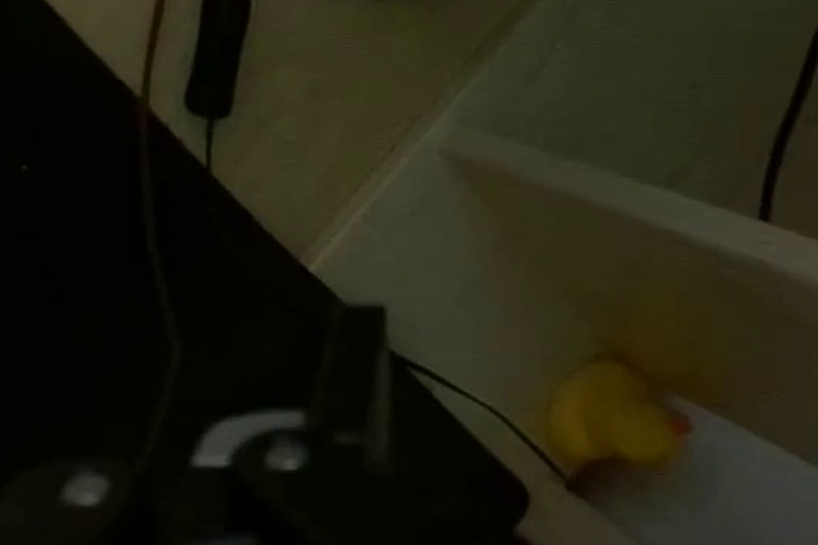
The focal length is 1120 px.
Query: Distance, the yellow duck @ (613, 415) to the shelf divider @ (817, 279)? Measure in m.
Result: 0.263 meters
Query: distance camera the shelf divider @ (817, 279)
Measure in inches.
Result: 16.9 inches
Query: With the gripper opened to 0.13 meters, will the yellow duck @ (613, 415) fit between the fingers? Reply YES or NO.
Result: YES
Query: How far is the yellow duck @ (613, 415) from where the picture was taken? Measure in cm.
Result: 67.0 centimeters
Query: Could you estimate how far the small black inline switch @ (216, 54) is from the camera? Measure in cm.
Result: 51.9 centimeters
